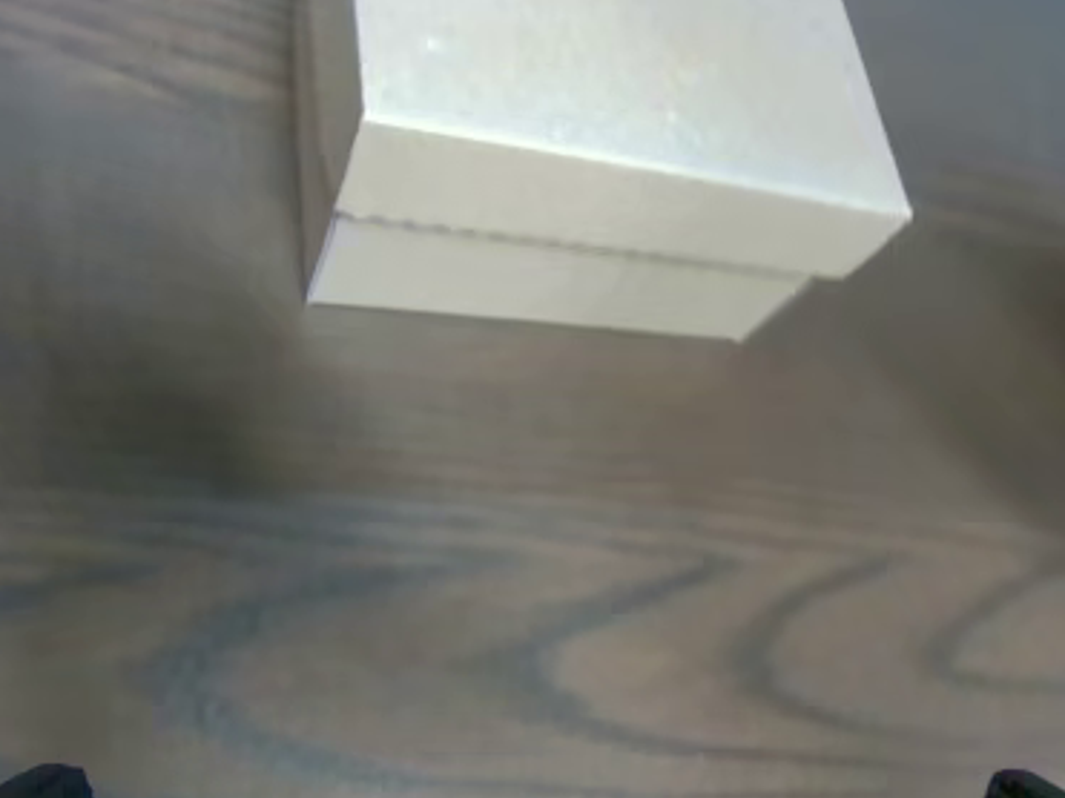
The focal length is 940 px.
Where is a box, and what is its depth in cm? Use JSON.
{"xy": [592, 139], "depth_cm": 27.6}
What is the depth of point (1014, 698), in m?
0.401
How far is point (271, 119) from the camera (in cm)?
35.8
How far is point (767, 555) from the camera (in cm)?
37.7
